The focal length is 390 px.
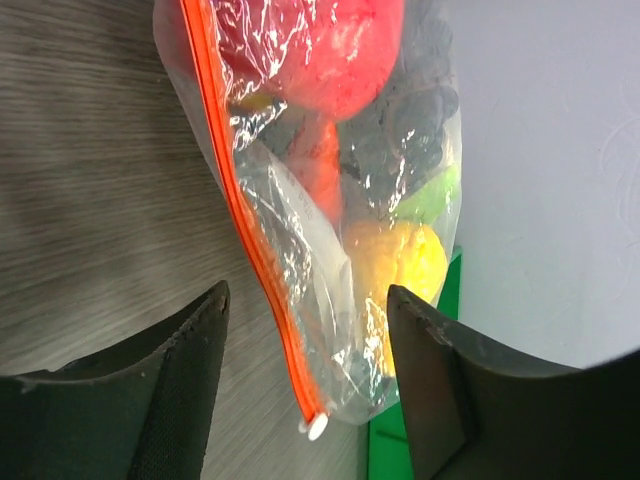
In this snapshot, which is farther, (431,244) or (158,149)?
(431,244)

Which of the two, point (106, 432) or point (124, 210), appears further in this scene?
point (124, 210)

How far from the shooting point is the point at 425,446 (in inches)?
4.20

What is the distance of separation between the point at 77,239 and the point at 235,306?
9.9 cm

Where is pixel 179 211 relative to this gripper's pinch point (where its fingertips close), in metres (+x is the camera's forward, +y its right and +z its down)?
(0.032, -0.062, -0.032)

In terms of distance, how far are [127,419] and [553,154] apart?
584 millimetres

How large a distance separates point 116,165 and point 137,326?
0.067 meters

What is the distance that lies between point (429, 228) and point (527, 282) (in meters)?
0.426

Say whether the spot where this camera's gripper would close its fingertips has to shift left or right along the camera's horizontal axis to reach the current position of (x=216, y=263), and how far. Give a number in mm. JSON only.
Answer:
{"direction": "left", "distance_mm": 51}

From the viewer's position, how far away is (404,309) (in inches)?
4.92

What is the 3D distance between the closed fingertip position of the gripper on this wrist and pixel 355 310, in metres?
0.045

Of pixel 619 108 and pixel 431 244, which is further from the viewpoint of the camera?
pixel 619 108

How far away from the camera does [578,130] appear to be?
0.499 m

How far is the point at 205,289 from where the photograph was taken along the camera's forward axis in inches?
7.89

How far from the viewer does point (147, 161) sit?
0.164 meters

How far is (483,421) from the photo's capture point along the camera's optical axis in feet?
0.228

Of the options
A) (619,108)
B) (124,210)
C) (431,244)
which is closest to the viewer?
(124,210)

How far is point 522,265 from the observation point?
56.3 cm

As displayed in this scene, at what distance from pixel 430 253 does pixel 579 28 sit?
455 mm

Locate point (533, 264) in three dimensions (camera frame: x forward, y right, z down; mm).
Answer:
(557, 303, 32)

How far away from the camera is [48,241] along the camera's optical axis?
0.132 metres

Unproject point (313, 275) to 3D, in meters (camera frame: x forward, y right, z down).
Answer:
(0.159, -0.003, 0.013)

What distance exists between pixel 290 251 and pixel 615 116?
525 millimetres

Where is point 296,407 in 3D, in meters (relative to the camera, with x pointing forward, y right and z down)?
(0.293, -0.018, 0.124)

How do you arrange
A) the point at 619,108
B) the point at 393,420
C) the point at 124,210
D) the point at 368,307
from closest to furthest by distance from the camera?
the point at 124,210, the point at 368,307, the point at 393,420, the point at 619,108

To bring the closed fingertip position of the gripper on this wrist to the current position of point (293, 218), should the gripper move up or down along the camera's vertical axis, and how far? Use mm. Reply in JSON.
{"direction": "up", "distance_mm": 27}

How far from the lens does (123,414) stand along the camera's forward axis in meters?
0.066
